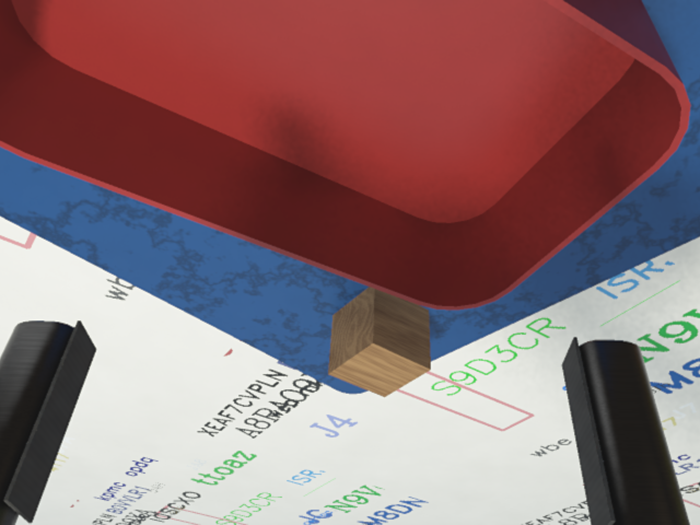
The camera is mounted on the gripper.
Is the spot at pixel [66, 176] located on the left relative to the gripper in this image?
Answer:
yes
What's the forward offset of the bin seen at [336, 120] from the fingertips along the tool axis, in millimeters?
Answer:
140 mm or so.
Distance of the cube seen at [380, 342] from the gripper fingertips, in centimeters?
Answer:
Something like 19.2 cm.
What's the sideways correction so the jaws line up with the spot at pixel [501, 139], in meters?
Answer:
0.056 m right, more or less.
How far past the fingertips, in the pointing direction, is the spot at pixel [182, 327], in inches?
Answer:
Looks like 5.7 in.
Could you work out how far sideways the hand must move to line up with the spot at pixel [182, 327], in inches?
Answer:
About 4.4 in left, I think.
